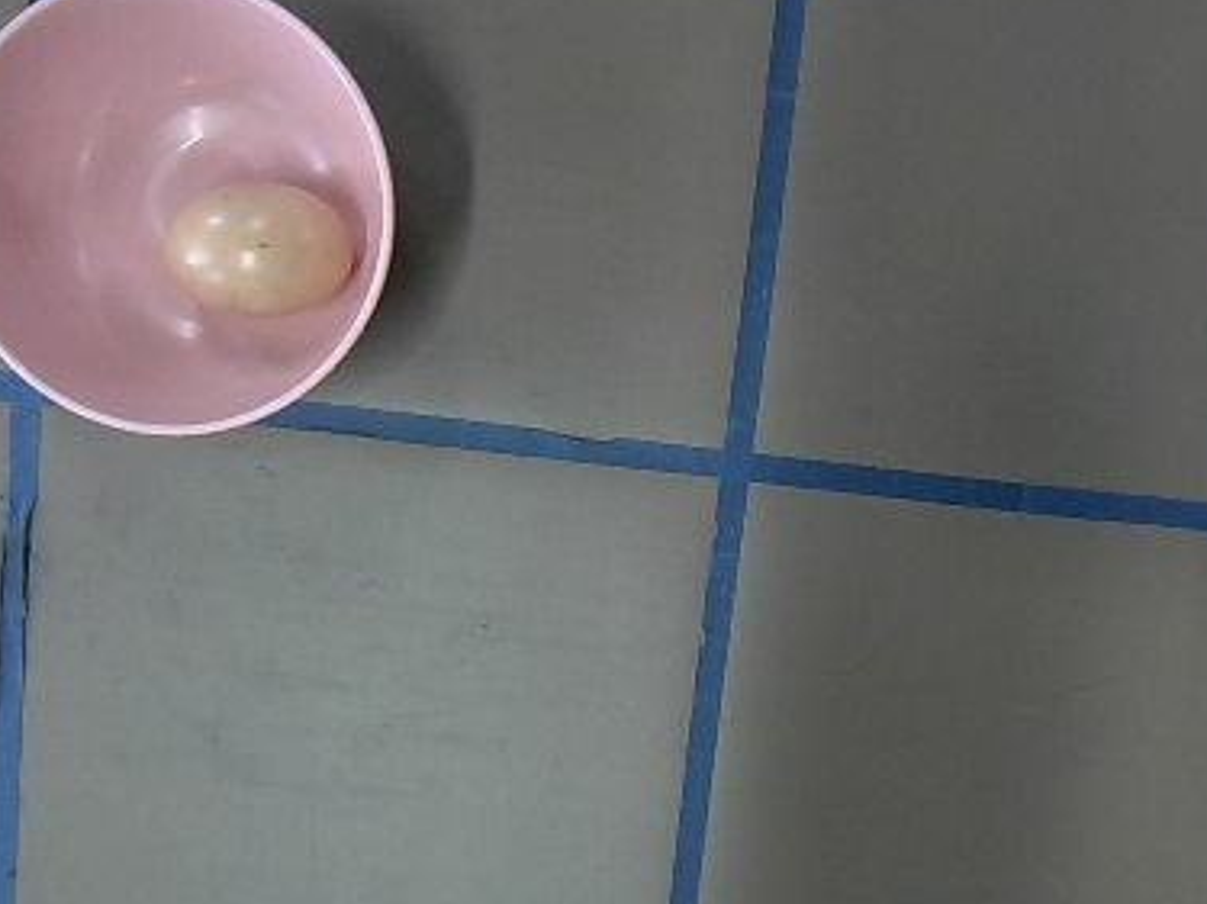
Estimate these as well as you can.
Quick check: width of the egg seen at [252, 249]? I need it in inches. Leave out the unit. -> 2.3
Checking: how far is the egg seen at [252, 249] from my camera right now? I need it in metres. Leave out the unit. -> 0.458
